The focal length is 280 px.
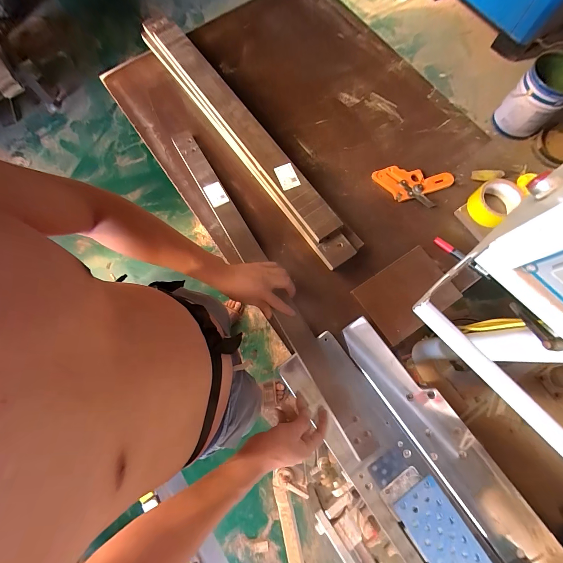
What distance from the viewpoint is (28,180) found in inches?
13.51

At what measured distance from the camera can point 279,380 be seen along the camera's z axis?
1443mm

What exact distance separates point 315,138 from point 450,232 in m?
0.41

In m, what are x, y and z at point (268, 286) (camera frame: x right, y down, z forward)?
(-0.025, 0.010, 0.559)

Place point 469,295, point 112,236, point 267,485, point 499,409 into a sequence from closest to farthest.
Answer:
point 112,236
point 499,409
point 267,485
point 469,295

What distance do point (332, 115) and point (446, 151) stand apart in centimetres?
31.0

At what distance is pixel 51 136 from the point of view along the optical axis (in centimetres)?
183.2

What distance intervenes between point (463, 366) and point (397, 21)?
2.33 m

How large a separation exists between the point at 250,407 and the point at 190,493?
0.957 ft

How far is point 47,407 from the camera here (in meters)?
0.20

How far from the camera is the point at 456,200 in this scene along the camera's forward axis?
69.0 cm

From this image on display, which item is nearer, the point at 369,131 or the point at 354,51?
the point at 369,131

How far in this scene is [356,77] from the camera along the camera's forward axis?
790mm

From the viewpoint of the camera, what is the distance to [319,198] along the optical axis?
2.002 ft

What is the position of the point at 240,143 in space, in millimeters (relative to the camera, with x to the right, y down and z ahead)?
(-98, -326, 667)

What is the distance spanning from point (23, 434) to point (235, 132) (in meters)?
0.67

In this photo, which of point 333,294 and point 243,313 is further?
point 243,313

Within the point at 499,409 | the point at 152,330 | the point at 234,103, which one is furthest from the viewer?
the point at 499,409

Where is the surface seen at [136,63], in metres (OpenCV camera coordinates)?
(-0.421, -0.636, 0.822)

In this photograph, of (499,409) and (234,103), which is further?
(499,409)

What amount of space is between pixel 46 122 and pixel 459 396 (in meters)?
2.67

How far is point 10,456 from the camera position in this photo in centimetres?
17.7

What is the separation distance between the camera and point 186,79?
0.72m
